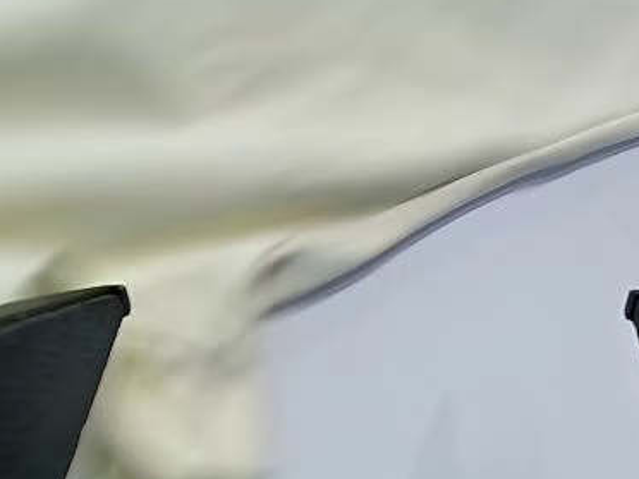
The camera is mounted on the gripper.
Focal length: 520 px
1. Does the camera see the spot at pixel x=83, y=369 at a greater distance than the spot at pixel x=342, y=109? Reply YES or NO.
NO.
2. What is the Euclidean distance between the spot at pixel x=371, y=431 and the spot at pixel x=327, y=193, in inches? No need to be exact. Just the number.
3
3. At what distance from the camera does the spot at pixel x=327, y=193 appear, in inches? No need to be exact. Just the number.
6
